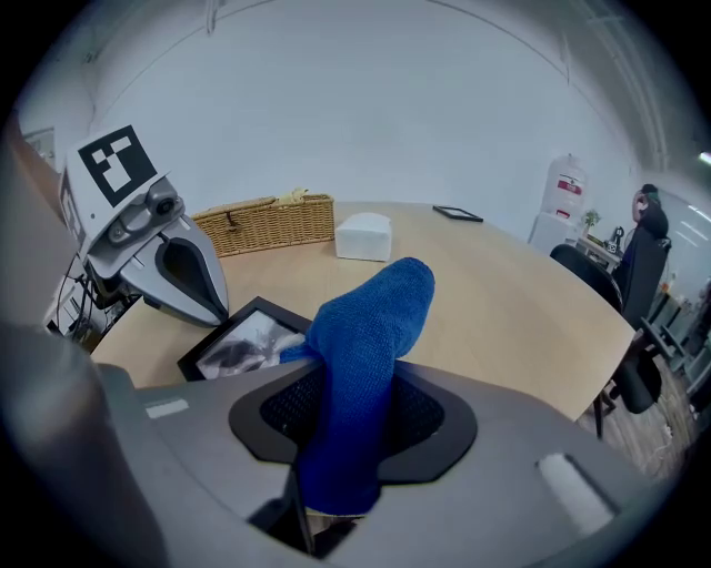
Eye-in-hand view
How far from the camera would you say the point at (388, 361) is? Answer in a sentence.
The point at (388, 361) has a depth from the camera of 8.2 cm.
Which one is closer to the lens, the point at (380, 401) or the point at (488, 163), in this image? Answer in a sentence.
When the point at (380, 401) and the point at (488, 163) are compared by distance to the camera, the closer is the point at (380, 401).
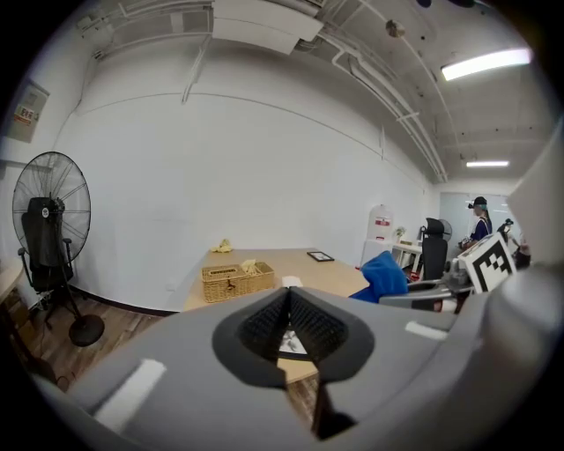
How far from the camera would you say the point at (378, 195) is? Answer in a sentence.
The point at (378, 195) has a depth from the camera of 168.1 cm.
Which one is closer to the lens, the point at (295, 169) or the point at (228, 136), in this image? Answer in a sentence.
When the point at (295, 169) and the point at (228, 136) are compared by distance to the camera, the closer is the point at (228, 136).
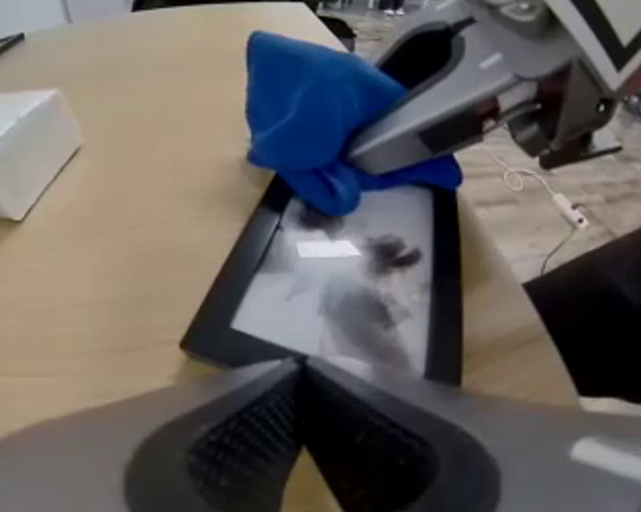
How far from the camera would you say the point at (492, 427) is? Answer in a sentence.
The point at (492, 427) has a depth from the camera of 6.0 cm.
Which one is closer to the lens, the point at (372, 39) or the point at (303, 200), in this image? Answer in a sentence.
When the point at (372, 39) and the point at (303, 200) are compared by distance to the camera, the closer is the point at (303, 200).
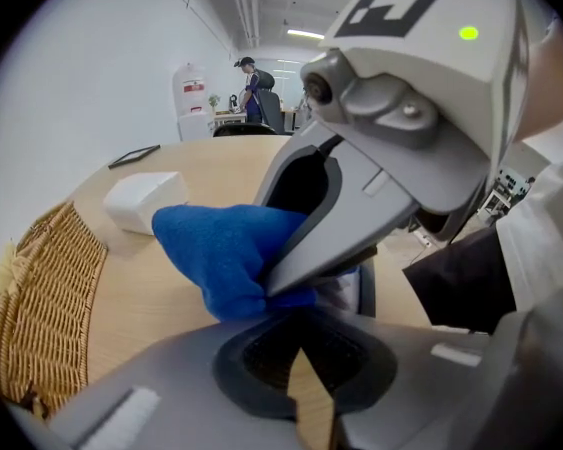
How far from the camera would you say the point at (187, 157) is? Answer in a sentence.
The point at (187, 157) has a depth from the camera of 40.7 cm.
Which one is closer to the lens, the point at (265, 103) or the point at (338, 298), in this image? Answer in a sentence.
When the point at (265, 103) and the point at (338, 298) are compared by distance to the camera, the closer is the point at (338, 298).
